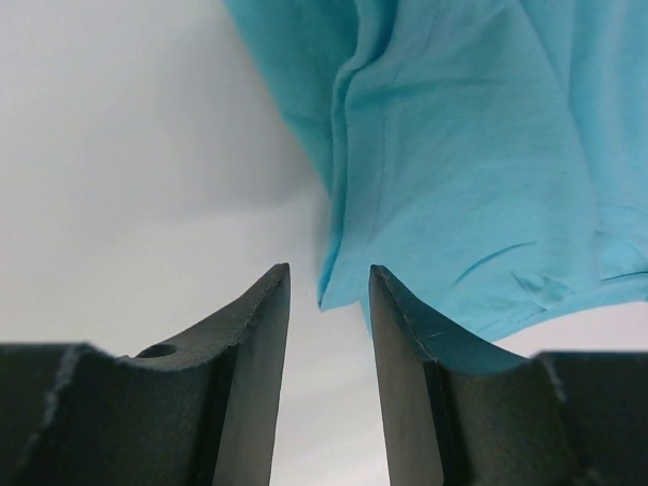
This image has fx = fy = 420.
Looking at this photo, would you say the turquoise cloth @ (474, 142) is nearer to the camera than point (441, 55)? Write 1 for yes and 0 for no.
0
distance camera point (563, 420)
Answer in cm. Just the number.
3.2
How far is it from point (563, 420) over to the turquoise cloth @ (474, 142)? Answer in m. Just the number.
0.156
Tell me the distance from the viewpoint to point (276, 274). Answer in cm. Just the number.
13.7
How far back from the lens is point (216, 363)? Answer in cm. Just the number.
6.8
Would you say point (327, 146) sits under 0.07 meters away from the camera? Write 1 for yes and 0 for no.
0
